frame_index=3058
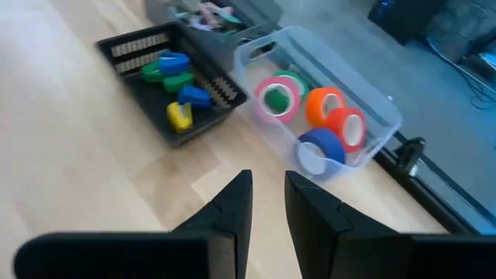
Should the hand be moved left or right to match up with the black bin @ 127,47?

Left.

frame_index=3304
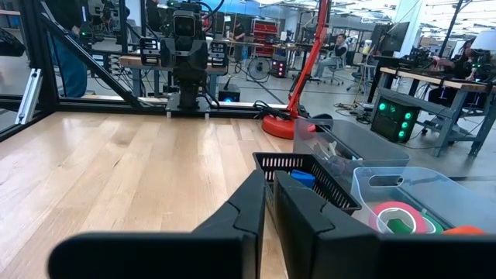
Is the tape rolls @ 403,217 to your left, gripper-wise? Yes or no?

No.

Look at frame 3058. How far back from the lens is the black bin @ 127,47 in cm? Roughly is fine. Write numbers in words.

Thirty-one centimetres.

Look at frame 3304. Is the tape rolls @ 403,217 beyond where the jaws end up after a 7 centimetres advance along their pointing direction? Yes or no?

Yes.

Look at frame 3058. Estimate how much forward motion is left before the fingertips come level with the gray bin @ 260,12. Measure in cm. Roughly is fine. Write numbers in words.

Thirty-five centimetres.

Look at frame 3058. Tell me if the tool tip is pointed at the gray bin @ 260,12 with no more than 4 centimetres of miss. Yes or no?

No.

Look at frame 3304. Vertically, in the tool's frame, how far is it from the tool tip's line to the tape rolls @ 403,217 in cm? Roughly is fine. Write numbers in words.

Fifteen centimetres down.

